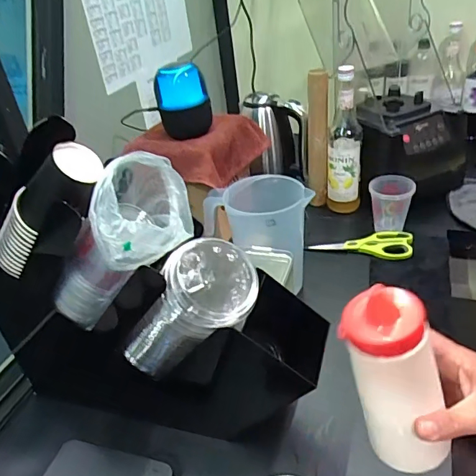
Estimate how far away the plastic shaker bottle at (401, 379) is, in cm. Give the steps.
Opposite edges: (372, 285), (415, 474)
Real size across the line of sight ~ 16.2 cm
Size in pixels = sqrt((415 - 372)**2 + (474 - 285)**2) = 194 px
Focal length ~ 450 px
Distance = focal length * real size / size in pixels = 450 * 16.2 / 194 = 37.6 cm
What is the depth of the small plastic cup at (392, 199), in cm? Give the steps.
Opposite edges: (392, 174), (392, 231)
Real size across the line of sight ~ 11.6 cm
Size in pixels = 231 - 174 = 57 px
Distance = focal length * real size / size in pixels = 450 * 11.6 / 57 = 91.6 cm
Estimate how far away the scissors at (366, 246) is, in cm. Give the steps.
Opposite edges: (305, 248), (413, 248)
Real size across the line of sight ~ 21.8 cm
Size in pixels = 413 - 305 = 108 px
Distance = focal length * real size / size in pixels = 450 * 21.8 / 108 = 90.8 cm
